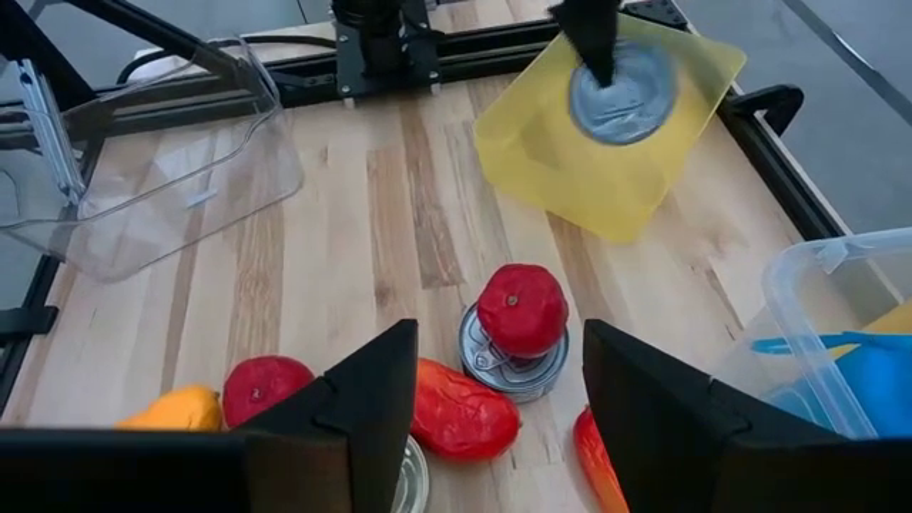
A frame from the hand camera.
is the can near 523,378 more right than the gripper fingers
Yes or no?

yes

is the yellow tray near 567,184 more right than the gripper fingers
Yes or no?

yes

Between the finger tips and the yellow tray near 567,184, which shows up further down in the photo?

The finger tips are further down in the photo.

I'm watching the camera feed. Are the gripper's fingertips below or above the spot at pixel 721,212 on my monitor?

The gripper's fingertips appear below the spot at pixel 721,212 in the camera image.

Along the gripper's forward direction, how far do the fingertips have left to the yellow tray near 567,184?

Around 315 millimetres to go.

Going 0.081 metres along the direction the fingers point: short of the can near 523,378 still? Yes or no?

yes

